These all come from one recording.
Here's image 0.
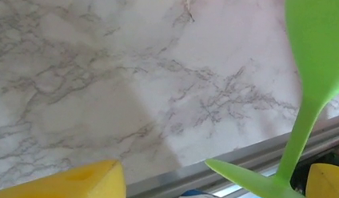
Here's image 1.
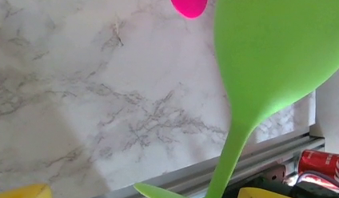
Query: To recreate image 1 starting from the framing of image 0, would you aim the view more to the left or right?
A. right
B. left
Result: A
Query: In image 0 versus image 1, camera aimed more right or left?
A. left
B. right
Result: A
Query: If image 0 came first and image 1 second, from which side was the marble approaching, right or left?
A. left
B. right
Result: B
